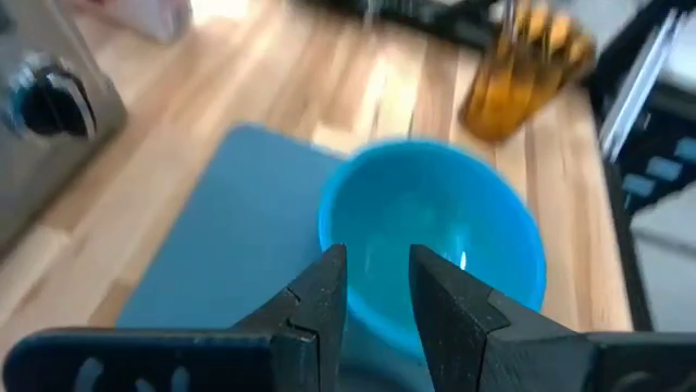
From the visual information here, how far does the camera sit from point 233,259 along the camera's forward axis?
0.262m

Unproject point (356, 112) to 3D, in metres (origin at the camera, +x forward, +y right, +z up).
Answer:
(0.369, 0.006, 0.090)

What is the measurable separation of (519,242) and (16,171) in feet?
1.096

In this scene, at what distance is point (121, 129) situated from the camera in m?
0.303

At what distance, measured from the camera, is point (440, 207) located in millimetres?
292

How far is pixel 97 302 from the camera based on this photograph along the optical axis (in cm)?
23.2

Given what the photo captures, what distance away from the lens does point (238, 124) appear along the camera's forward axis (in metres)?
0.328

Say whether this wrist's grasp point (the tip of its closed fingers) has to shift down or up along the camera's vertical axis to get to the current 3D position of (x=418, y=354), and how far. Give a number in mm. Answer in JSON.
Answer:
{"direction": "down", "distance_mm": 65}

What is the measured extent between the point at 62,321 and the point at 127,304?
3.7 cm

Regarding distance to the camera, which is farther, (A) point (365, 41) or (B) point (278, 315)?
(A) point (365, 41)

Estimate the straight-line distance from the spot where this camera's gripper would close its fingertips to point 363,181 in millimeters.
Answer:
155

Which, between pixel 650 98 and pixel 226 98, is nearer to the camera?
pixel 226 98

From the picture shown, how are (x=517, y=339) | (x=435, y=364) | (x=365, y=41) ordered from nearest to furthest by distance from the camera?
1. (x=517, y=339)
2. (x=435, y=364)
3. (x=365, y=41)

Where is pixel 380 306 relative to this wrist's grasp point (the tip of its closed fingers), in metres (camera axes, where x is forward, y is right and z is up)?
(0.149, 0.012, -0.060)

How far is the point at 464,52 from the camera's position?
0.465 meters

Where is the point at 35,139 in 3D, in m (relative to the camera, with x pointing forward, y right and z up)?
(0.223, -0.201, 0.038)

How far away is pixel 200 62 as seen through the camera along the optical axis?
0.363 meters

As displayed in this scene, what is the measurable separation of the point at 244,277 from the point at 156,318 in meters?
0.061

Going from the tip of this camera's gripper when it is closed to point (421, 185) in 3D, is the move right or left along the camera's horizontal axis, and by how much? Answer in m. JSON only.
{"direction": "right", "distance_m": 0.047}

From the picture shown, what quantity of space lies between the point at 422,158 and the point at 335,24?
26.5 centimetres

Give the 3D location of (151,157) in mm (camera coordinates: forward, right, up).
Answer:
(295, -168, 35)

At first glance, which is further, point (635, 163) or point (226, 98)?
point (635, 163)

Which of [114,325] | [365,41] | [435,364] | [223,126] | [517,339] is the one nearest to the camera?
[517,339]

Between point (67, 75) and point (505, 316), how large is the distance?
0.939 ft

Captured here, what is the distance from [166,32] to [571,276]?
456 millimetres

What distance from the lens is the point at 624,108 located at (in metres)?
0.405

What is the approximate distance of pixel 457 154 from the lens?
0.882 feet
